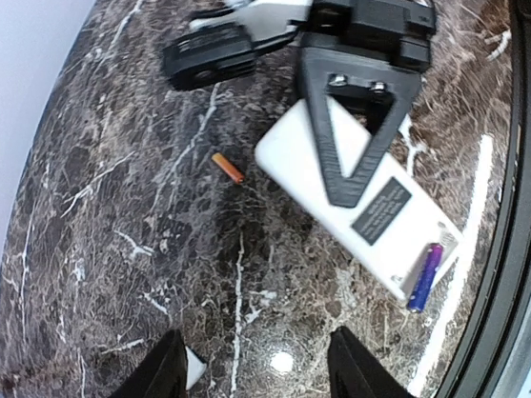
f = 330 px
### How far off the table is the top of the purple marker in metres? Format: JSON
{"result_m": 0.127}

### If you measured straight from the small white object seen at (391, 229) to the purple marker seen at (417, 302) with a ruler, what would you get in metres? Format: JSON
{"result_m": 0.044}

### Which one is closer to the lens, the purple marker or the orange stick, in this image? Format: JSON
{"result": "purple marker"}

